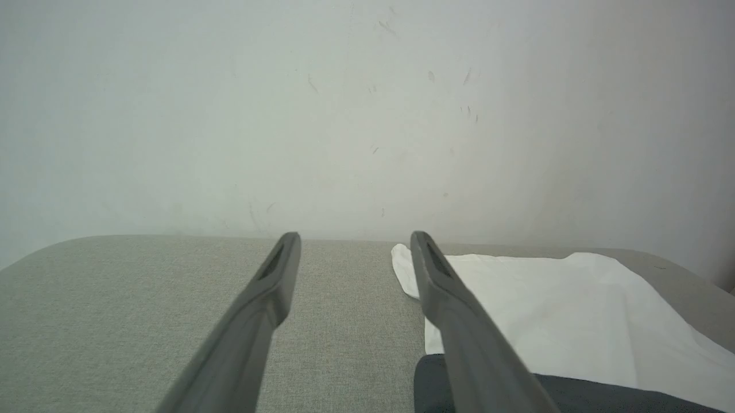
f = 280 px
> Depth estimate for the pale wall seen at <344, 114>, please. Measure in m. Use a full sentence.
The distance between the lens and the pale wall seen at <344, 114> is 0.497 metres.
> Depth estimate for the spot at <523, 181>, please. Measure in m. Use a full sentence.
The distance between the lens and the spot at <523, 181> is 0.578 metres.
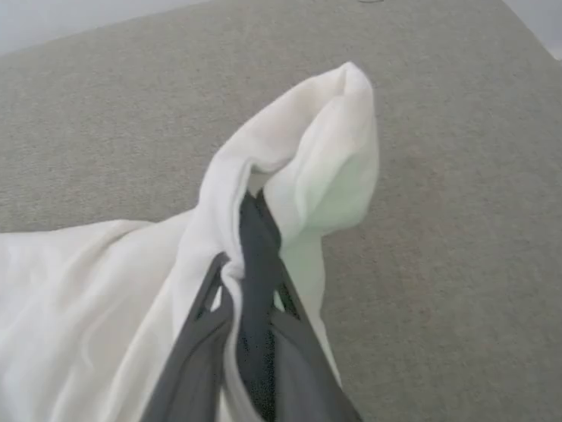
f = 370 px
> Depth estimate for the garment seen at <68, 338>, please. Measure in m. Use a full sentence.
The distance between the lens and the garment seen at <68, 338> is 0.163 metres.
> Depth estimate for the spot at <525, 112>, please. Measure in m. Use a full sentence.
The distance between the lens and the spot at <525, 112> is 0.255 metres.
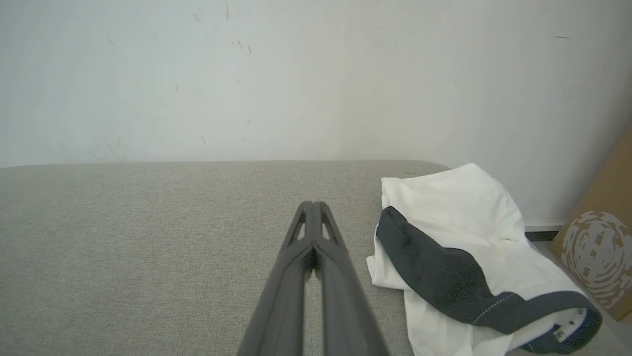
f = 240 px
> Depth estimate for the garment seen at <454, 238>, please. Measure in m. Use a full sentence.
The distance between the lens and the garment seen at <454, 238> is 0.242 metres.
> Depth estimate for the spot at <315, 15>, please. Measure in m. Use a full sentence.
The distance between the lens and the spot at <315, 15> is 0.462 metres.
